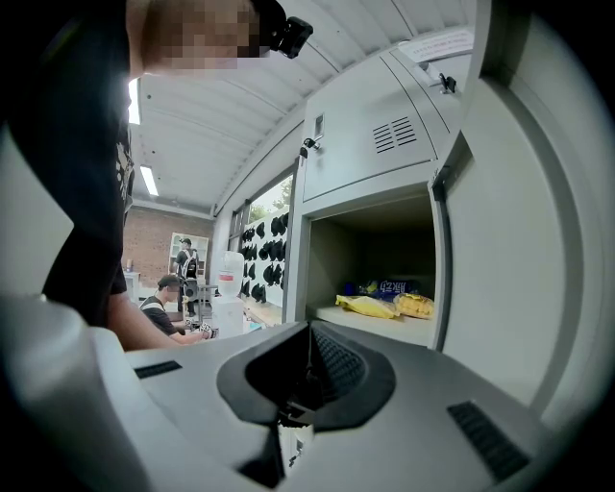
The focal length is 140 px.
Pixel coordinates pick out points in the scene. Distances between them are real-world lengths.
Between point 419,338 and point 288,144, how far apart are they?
73.91 inches

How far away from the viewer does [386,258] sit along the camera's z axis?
1.619 feet

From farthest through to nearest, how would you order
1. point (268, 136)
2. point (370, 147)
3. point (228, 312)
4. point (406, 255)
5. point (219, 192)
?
point (219, 192), point (268, 136), point (228, 312), point (406, 255), point (370, 147)

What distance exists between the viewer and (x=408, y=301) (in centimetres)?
25.5

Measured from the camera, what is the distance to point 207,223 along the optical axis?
3729 mm

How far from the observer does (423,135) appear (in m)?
0.14

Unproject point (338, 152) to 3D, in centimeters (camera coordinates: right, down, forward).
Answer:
(6.2, -20.2, 26.1)

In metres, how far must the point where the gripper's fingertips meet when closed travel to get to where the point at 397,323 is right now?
0.22

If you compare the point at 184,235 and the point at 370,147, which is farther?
the point at 184,235

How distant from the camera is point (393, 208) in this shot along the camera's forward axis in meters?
0.25

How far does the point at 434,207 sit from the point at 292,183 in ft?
5.44

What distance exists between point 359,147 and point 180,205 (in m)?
4.78

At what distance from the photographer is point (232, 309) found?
1404 millimetres

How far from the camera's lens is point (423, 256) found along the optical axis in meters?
0.40

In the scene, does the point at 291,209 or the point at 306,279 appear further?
the point at 291,209

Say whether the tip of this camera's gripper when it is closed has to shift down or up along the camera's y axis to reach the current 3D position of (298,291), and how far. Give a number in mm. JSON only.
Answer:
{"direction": "down", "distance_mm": 36}

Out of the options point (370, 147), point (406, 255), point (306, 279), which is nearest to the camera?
point (370, 147)

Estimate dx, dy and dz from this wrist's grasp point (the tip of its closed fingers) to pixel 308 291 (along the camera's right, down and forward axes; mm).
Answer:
(8, 45, 227)

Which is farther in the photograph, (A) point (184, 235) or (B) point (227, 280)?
(A) point (184, 235)

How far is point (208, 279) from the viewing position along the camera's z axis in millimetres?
3660

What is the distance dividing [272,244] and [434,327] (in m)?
1.85

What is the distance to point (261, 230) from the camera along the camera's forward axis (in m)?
2.20

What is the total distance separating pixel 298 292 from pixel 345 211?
0.19m

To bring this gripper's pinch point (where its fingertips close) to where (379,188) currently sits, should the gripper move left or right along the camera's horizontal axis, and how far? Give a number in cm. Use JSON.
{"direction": "right", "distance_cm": 11.3}

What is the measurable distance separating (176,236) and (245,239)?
242.8 cm

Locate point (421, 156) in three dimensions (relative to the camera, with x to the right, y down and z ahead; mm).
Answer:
(156, -131, 149)

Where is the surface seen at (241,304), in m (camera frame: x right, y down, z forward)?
(-0.756, 0.611, 1.494)
